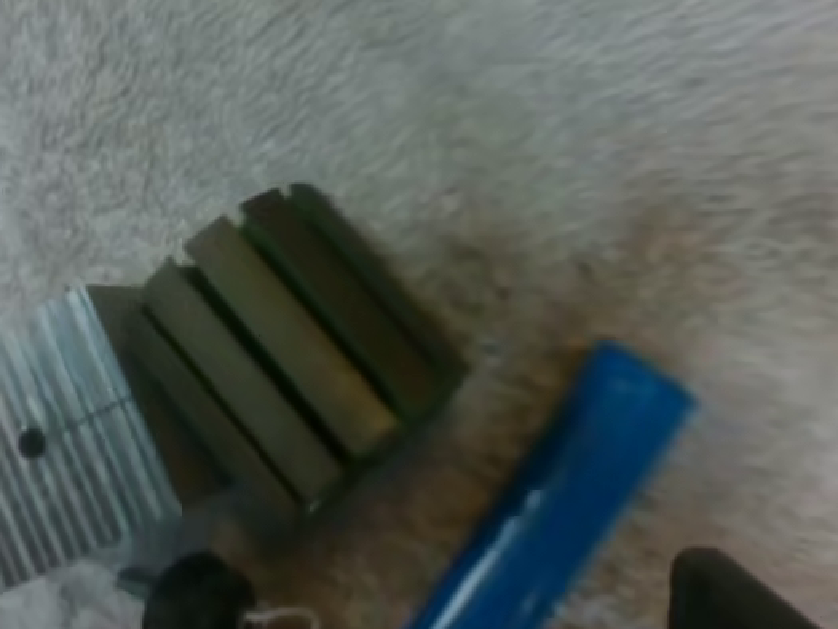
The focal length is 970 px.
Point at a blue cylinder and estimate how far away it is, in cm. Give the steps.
Position in the image: (548, 521)
Opposite edges: (495, 503), (586, 564)
Span in pixels = √((586 − 495)² + (564 − 503)²) = 110 px
Actual span ≈ 1.7 cm
Distance from the camera = focal length × actual span ÷ span in pixels = 970 × 1.7 ÷ 110 = 15.0 cm
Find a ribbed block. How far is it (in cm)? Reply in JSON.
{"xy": [302, 350], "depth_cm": 14.1}
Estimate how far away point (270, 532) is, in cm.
17.6
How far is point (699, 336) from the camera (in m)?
0.16
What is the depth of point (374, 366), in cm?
14.2
